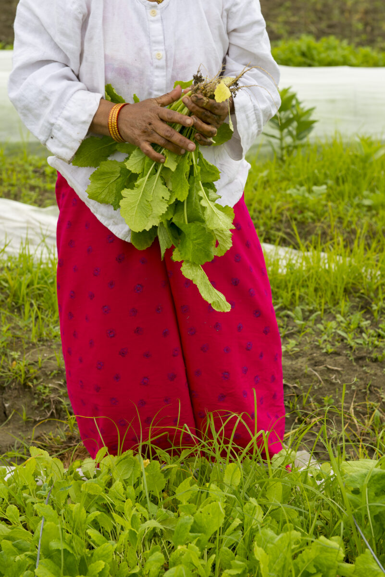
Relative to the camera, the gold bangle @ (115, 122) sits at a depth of 6 ft.
